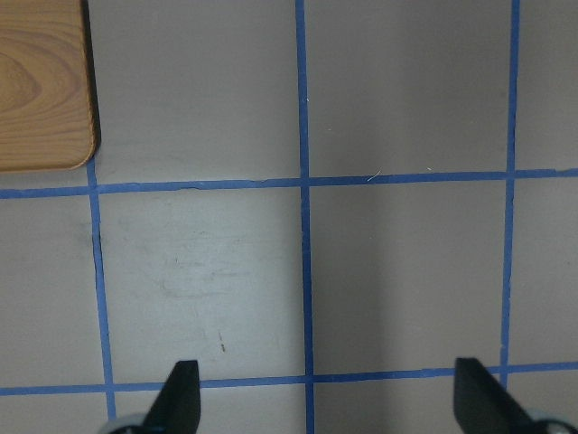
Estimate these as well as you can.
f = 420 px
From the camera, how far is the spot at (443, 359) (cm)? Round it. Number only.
52
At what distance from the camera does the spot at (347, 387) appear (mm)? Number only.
516
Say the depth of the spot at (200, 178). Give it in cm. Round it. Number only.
48
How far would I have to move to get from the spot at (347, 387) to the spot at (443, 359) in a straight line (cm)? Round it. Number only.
12
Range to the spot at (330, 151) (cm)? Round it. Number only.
48
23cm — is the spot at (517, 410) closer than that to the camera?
Yep
